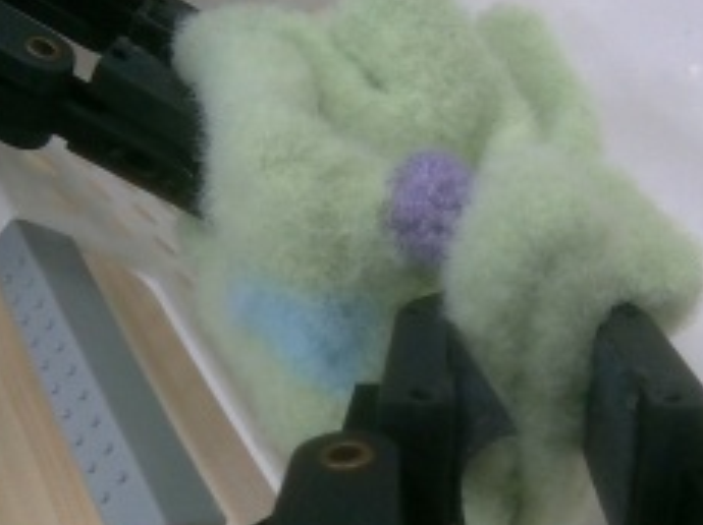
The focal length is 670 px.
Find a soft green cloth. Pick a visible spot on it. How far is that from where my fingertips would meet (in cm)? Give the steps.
Where the fingertips would meet: at (506, 340), depth: about 11.2 cm
Soft green cloth: at (386, 80), depth: about 10.7 cm
Forward = object depth - fingertip depth = 10.7 - 11.2 = -0.5 cm
Right of the fingertips: about -2.0 cm
Down from the fingertips: about -4.2 cm
Distance = sqrt(forward^2 + right^2 + down^2) = sqrt((-0.5)^2 + (-2.0)^2 + (-4.2)^2) = 4.7 cm
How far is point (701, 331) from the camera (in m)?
0.16
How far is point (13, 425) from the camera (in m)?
0.23
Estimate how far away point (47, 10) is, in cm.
11.8
